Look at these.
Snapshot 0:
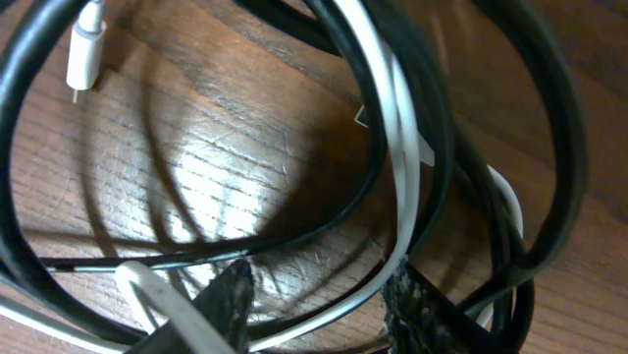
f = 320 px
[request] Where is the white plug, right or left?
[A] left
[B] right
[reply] A
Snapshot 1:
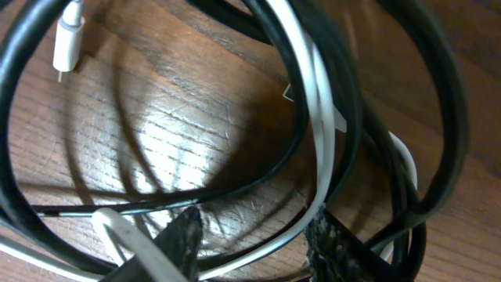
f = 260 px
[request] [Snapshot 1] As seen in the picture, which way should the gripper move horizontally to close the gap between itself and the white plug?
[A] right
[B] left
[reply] B
